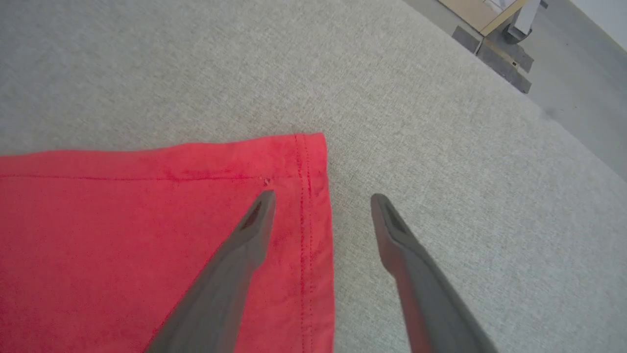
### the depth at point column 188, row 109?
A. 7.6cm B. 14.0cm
B.

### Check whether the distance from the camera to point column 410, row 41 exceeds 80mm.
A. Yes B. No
A.

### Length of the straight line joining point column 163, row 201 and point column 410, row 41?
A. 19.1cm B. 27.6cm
A.

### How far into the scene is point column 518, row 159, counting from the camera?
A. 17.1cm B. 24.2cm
A.

